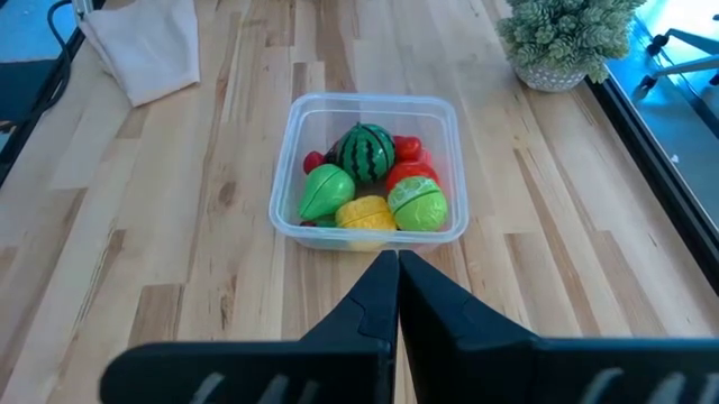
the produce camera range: 372 millimetres
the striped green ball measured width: 60 millimetres
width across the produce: 59 millimetres
